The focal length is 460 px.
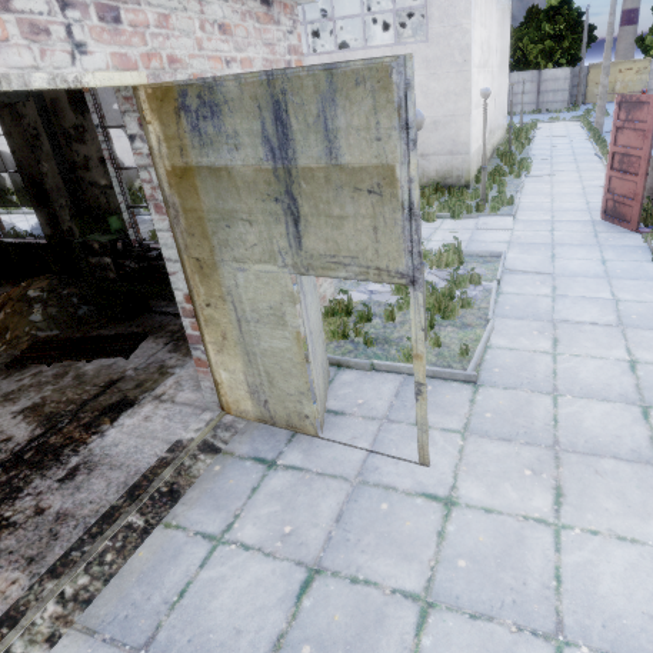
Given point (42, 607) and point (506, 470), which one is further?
point (506, 470)

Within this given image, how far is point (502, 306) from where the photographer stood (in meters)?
7.93

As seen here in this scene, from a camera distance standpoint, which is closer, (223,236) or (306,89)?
(306,89)

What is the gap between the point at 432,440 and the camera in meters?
5.31

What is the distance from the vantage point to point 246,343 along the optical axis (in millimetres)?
5299

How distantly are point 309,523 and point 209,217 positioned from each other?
10.4ft

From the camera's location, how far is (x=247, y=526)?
15.4 feet

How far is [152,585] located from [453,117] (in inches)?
612

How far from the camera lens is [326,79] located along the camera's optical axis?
341 cm

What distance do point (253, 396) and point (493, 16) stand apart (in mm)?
20672

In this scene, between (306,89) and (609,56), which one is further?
(609,56)

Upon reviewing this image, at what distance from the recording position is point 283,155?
154 inches

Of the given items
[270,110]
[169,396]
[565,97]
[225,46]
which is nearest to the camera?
[270,110]

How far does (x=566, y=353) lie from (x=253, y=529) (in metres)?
4.82

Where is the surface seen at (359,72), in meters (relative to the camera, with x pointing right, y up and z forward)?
(0.25, 1.88, 3.26)

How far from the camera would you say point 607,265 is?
890cm

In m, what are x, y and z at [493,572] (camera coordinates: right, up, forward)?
(1.42, -2.06, 3.87)

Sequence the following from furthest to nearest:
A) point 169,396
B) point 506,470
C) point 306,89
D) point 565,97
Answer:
point 565,97, point 169,396, point 506,470, point 306,89

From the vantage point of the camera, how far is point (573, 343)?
21.7 feet

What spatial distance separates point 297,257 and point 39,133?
792 centimetres

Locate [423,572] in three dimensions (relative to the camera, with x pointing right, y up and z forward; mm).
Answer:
(848, -2087, 3980)

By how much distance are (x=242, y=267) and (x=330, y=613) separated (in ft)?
10.4

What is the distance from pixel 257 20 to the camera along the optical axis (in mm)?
5878
